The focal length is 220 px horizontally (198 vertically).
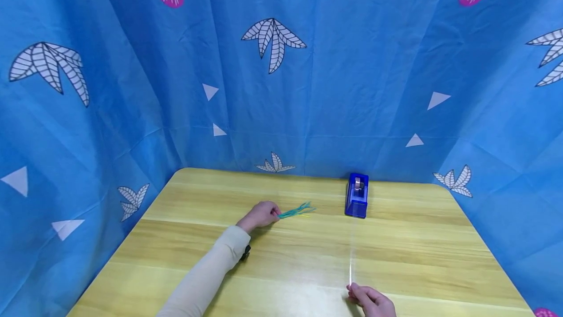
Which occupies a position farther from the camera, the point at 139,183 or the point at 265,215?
the point at 139,183

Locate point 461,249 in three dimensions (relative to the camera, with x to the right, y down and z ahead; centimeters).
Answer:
(47.5, 26.8, 57.4)

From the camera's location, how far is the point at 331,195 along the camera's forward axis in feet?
2.399

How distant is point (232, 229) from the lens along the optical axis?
51.0 centimetres

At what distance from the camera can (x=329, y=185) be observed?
77.2cm

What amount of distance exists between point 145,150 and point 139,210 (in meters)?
0.214

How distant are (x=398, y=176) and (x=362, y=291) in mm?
477

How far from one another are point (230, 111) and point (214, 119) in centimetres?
7.3

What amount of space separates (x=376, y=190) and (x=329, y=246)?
0.951ft

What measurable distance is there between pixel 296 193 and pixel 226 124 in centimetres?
34.7

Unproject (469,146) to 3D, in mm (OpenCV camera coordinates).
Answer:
(548, -39, 634)

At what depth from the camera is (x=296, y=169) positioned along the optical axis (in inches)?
30.63

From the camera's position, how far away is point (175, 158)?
0.822m

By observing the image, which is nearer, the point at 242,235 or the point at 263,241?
the point at 242,235

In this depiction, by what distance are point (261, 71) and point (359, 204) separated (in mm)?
492

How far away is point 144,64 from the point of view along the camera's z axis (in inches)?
23.25

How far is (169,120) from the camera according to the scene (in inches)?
27.75

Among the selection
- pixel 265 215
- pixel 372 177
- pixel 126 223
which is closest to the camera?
pixel 265 215

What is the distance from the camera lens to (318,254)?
1.901 feet

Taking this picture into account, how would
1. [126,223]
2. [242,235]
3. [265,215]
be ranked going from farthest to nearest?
[126,223] > [265,215] > [242,235]

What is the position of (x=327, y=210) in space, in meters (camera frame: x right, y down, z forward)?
(0.145, 0.183, 0.685)

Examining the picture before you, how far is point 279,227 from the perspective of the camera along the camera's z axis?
639 millimetres

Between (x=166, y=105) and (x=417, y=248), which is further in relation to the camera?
(x=166, y=105)
